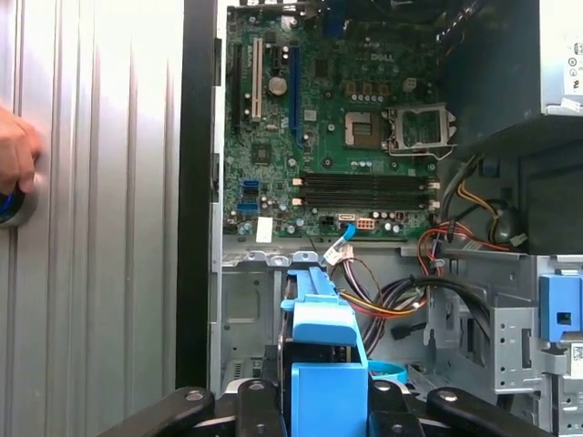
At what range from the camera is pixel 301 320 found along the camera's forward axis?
0.12 m

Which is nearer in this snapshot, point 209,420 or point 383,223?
point 209,420

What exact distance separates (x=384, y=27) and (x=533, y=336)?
0.33 meters

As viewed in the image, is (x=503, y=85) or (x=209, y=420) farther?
(x=503, y=85)

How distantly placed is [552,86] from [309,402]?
0.966ft

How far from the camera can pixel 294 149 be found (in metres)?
0.39

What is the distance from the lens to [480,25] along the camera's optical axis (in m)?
0.34

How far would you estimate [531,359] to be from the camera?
0.26 meters

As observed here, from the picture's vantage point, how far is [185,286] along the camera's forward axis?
22.2 centimetres

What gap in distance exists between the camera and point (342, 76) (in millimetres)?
400

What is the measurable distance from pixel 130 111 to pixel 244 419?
387 millimetres

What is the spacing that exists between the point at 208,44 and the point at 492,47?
0.26 meters

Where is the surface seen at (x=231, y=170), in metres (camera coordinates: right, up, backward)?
(-0.064, 0.056, -0.384)

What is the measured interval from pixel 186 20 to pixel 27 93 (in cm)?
27.1

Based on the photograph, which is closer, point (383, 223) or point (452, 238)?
point (452, 238)

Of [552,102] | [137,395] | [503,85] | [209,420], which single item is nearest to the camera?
[209,420]

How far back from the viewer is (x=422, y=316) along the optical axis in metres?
0.41

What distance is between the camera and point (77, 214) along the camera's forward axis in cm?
38.7

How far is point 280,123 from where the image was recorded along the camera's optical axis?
392mm

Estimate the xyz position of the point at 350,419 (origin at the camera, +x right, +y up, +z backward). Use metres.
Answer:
(0.017, -0.057, -0.104)

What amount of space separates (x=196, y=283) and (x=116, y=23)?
33.9 centimetres

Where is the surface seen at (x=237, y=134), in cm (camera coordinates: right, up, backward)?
(-5.8, 9.5, -38.6)

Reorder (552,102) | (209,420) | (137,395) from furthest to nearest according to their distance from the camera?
(137,395)
(552,102)
(209,420)
